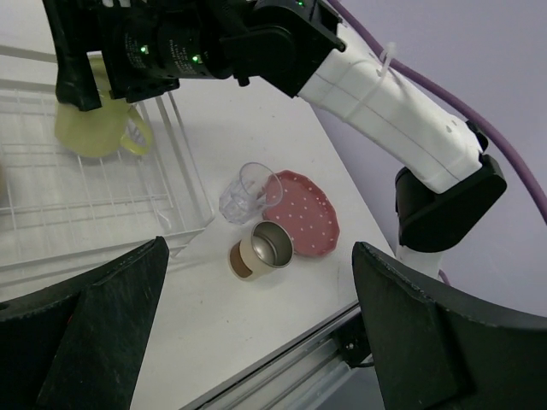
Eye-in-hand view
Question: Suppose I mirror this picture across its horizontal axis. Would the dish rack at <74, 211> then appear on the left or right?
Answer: left

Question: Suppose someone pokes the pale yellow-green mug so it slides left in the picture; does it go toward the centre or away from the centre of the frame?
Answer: away from the centre

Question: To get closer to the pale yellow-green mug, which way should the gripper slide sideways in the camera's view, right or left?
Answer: left

